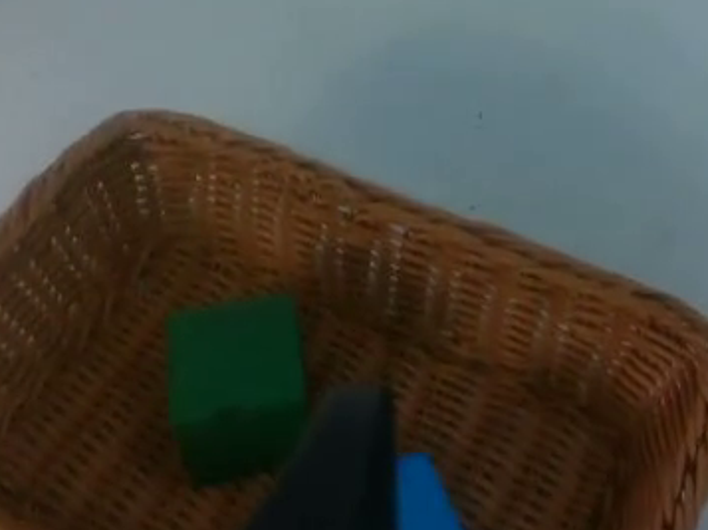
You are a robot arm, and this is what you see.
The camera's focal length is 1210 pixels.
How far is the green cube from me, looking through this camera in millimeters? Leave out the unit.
443
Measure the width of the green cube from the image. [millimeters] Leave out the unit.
50
